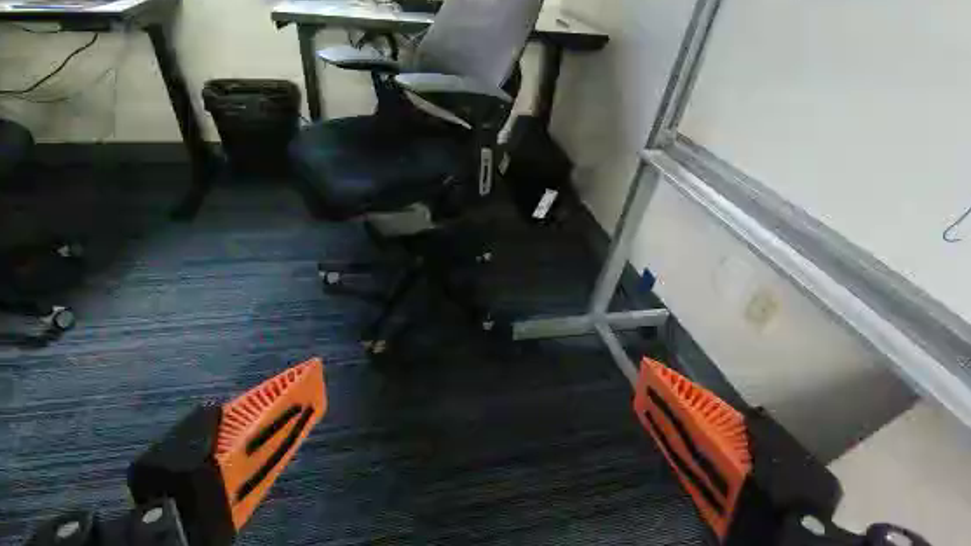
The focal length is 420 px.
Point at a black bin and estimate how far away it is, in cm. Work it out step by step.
Position in the image: (253, 126)
Edge pixels: (251, 79), (251, 177)
Size in the image = 177 - 79 = 98 px
Physical size: about 44.9 cm
Depth = focal length * physical size / size in the image = 420 * 44.9 / 98 = 192.4 cm
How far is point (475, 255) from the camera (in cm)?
169.5
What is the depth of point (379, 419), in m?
1.123
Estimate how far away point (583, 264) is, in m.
1.752
